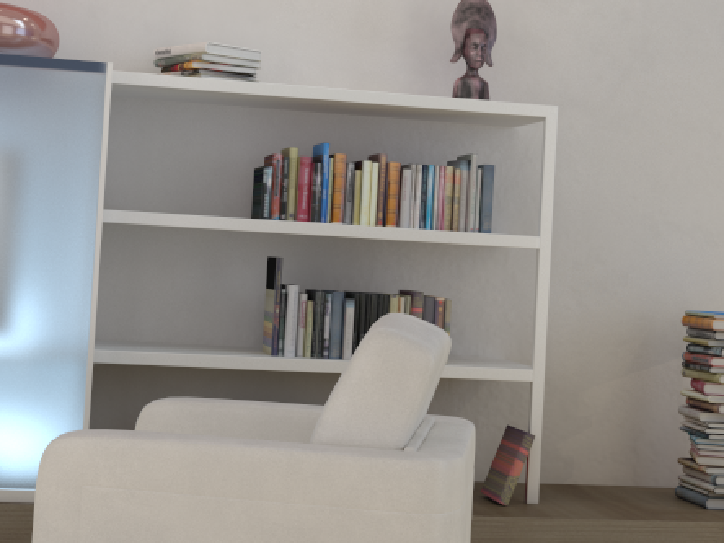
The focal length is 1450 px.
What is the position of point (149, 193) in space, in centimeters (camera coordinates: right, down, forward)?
(-78, -29, 525)

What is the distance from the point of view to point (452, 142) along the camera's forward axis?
18.1 ft

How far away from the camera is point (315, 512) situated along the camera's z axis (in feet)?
10.1

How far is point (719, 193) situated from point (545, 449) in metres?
1.22

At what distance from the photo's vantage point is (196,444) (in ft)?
10.2

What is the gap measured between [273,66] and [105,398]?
53.8 inches

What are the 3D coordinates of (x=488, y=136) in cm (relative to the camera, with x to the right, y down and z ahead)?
(48, -52, 554)

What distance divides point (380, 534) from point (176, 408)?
3.34 feet

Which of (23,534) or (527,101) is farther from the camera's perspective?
(527,101)

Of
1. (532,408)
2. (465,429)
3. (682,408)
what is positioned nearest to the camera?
(465,429)

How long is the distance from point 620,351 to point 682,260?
0.44 metres

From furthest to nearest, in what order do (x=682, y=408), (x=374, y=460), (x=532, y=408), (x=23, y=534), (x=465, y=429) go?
(x=682, y=408)
(x=532, y=408)
(x=23, y=534)
(x=465, y=429)
(x=374, y=460)

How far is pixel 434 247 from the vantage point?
5500mm

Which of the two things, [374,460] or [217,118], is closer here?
[374,460]

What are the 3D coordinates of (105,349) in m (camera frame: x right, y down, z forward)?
(-0.85, 0.26, 4.79)

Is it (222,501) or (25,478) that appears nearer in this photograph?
(222,501)

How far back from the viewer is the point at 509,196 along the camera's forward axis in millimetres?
5566

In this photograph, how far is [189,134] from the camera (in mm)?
5278

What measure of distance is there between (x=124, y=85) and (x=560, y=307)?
75.5 inches

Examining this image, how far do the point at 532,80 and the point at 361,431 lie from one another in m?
2.68

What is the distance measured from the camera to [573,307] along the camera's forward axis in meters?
5.64

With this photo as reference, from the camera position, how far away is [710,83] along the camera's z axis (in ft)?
18.8

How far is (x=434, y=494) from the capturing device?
3.08 meters
